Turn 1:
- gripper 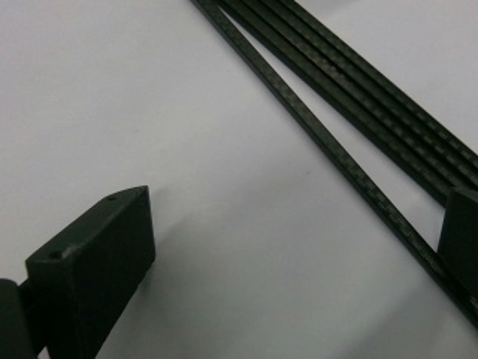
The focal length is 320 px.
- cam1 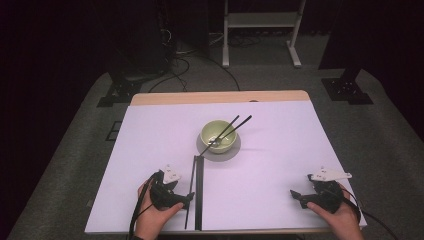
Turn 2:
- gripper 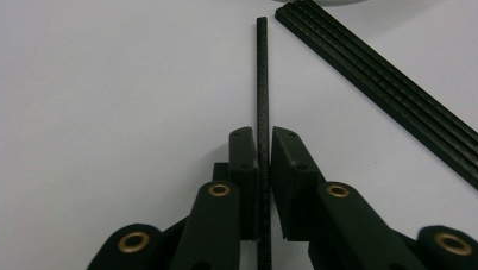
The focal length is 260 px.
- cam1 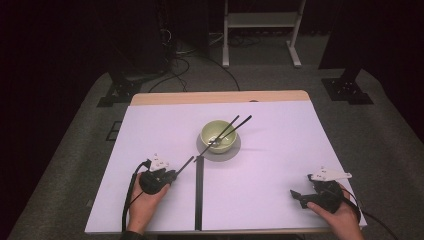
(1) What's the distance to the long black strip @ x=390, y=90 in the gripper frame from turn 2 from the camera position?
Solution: It's roughly 13.0 cm from the lens.
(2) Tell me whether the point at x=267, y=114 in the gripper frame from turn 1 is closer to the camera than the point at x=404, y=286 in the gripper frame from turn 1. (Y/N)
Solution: N.
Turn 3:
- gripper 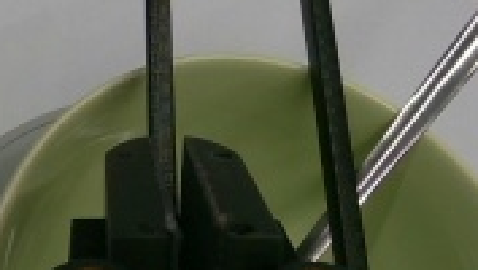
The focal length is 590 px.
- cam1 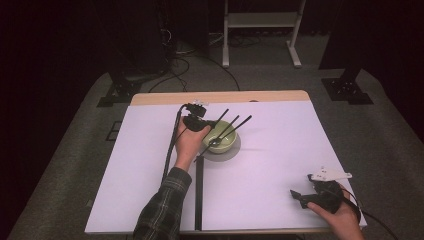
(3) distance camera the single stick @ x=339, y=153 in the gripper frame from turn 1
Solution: Roughly 11.1 cm.
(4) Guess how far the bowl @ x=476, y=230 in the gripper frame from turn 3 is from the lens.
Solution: 15.4 cm or so.
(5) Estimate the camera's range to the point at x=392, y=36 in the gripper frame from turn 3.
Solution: Close to 27.8 cm.
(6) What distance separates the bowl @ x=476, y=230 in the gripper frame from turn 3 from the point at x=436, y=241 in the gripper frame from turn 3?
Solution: approx 1.0 cm
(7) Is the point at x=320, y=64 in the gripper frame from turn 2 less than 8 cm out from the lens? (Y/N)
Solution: N.
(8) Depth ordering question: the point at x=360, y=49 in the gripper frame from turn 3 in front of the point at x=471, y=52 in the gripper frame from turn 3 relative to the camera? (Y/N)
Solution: N.
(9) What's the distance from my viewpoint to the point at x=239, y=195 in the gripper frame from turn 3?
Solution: Depth: 8.8 cm.
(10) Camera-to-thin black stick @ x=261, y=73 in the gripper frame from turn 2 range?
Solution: 13.5 cm or so.
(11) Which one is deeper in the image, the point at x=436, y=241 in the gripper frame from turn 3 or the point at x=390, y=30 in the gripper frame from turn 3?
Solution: The more distant is the point at x=390, y=30 in the gripper frame from turn 3.
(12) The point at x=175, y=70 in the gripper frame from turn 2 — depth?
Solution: I'd say 13.8 cm.
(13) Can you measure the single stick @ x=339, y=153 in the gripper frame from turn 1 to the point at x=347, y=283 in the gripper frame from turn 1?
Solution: Approximately 4.4 cm.
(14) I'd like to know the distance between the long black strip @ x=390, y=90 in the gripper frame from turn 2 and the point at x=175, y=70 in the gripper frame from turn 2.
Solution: roughly 11.2 cm
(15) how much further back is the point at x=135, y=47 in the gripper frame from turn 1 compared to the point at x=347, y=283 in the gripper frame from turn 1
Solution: Depth difference is 4.6 cm.
